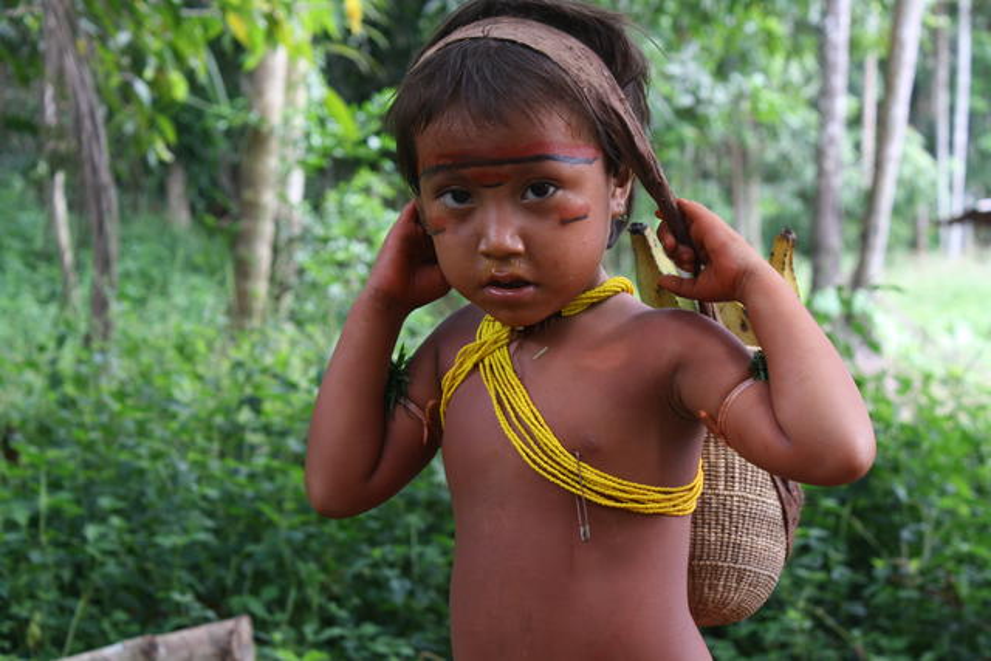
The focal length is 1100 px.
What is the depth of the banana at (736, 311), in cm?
175.4
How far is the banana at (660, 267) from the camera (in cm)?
179.1
